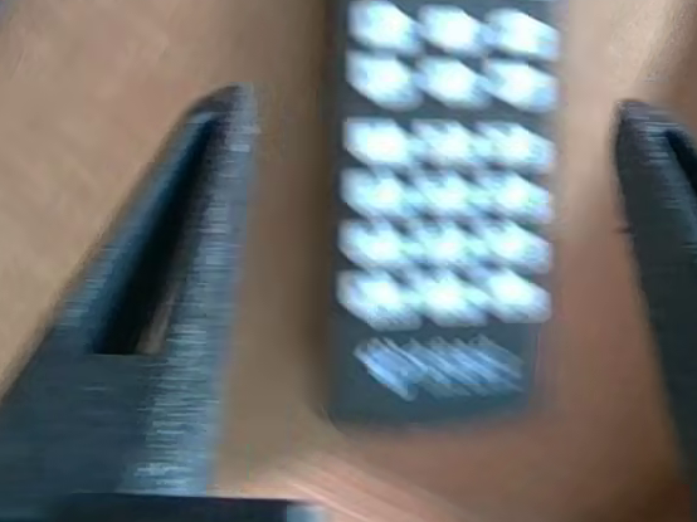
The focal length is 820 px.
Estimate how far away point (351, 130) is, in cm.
17.6
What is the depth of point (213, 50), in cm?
19.4
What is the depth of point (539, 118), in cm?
18.8
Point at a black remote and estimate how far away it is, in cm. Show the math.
Location: (448, 55)
Opposite edges: (334, 47), (557, 54)
Apparent size = √((557 − 334)² + (54 − 47)²) = 223 px
Physical size ≈ 5.2 cm
Distance from the camera = focal length × physical size / apparent size = 820 × 5.2 / 223 = 19.1 cm
